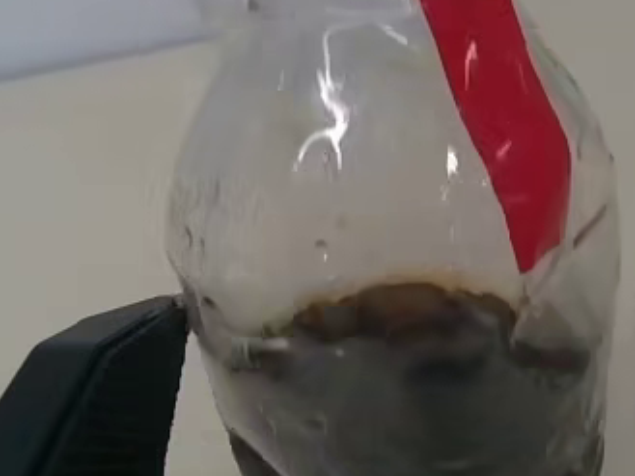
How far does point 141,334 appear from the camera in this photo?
0.287ft

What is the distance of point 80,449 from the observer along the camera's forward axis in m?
0.069

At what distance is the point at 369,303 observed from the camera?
0.286 ft

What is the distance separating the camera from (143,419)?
0.085m

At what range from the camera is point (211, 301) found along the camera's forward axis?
90 millimetres

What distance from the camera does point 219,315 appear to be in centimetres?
9.0

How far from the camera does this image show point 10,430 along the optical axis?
6.8cm

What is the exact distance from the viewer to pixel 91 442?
2.82 inches
